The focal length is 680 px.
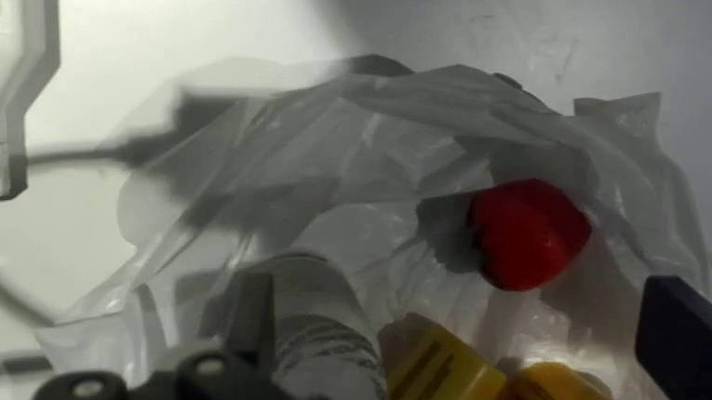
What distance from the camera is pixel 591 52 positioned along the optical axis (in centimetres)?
29.1

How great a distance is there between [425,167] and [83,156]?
0.433 feet

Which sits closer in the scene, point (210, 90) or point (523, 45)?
point (210, 90)

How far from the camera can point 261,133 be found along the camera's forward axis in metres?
0.21

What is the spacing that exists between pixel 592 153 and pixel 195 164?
143 mm

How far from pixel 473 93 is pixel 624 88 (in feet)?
0.34

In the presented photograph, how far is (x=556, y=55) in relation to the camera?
288 millimetres

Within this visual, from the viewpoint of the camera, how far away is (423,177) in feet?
0.86

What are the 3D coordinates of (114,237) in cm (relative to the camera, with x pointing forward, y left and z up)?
(27.0, 9.7, -1.5)

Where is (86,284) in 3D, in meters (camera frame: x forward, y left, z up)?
(0.273, 0.110, -0.034)

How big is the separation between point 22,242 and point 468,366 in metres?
0.18

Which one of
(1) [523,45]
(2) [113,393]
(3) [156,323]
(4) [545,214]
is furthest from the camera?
(1) [523,45]

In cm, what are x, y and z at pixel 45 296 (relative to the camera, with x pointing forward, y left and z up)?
(27.1, 12.6, -3.9)

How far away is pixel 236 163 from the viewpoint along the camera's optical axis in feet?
0.68

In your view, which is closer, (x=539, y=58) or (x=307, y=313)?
(x=307, y=313)

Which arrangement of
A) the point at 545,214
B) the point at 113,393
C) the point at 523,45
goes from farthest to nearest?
1. the point at 523,45
2. the point at 545,214
3. the point at 113,393

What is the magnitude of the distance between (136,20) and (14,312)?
0.13 metres

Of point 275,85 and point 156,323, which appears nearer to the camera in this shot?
point 156,323

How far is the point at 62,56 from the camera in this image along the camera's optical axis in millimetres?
249

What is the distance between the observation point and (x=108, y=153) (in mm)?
262

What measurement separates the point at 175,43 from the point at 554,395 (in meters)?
0.21

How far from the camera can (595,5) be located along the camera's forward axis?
0.29 meters

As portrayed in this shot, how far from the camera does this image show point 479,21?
0.913 ft
